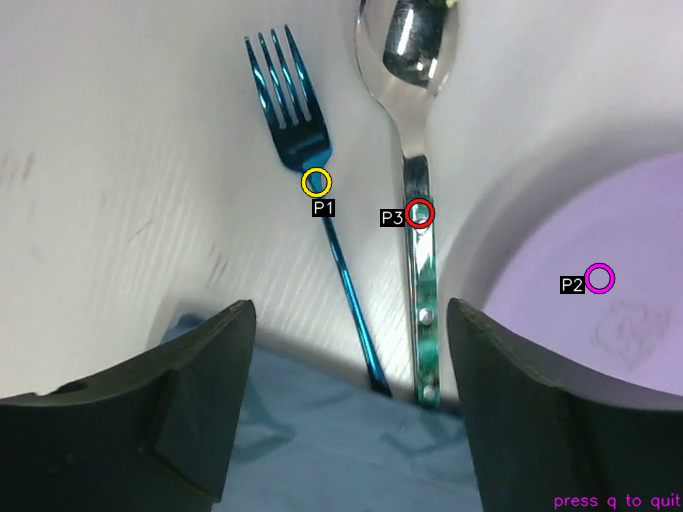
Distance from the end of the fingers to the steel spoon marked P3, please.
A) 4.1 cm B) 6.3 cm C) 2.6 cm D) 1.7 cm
B
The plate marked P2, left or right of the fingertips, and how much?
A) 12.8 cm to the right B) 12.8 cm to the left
A
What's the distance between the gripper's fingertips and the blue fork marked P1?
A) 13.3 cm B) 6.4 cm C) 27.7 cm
B
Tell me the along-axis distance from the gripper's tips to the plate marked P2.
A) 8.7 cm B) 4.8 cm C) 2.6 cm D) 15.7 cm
B
